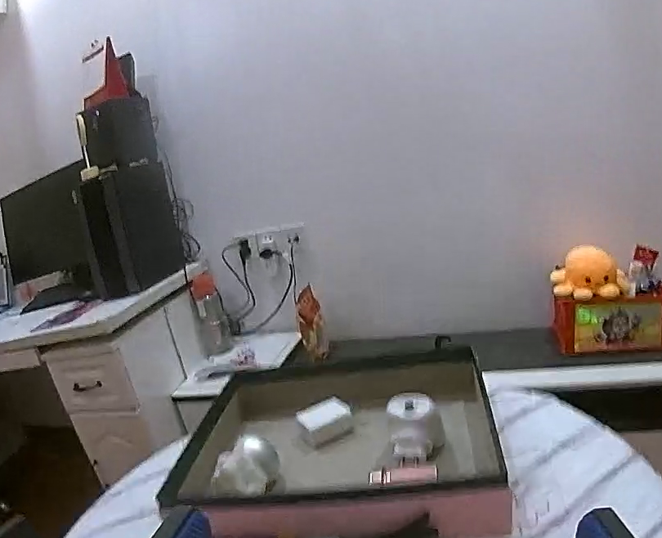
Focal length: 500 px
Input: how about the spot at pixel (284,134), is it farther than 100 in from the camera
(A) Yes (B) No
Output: (B)
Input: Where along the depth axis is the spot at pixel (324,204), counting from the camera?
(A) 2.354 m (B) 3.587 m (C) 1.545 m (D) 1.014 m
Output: (C)
